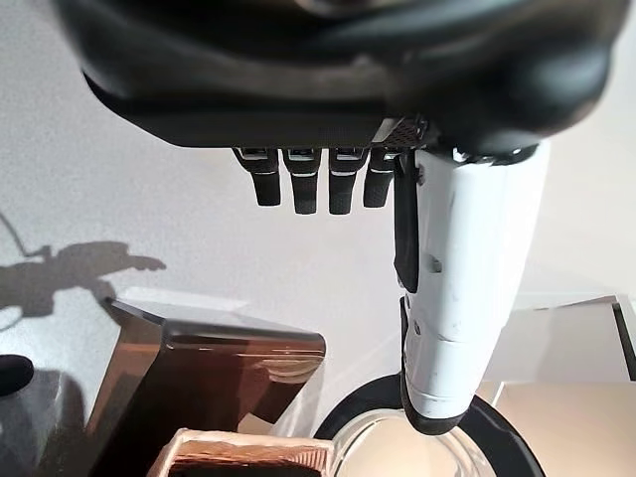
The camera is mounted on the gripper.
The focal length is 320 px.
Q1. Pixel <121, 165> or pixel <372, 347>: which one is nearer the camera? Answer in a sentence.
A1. That's pixel <121, 165>.

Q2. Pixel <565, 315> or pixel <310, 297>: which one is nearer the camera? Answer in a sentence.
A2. That's pixel <310, 297>.

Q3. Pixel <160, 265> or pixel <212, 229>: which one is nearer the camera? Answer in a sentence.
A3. That's pixel <160, 265>.

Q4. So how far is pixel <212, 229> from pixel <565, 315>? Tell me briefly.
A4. Around 1601 mm, point to point.

